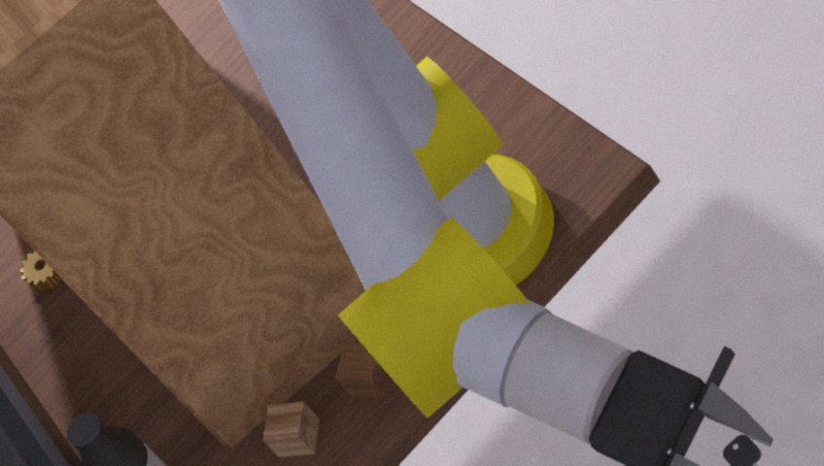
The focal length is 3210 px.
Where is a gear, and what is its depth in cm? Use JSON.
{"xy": [39, 274], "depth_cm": 283.7}
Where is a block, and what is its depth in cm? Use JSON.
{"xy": [361, 373], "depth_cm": 262.3}
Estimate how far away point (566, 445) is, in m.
3.32
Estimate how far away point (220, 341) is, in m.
2.59
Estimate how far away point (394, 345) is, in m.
2.15
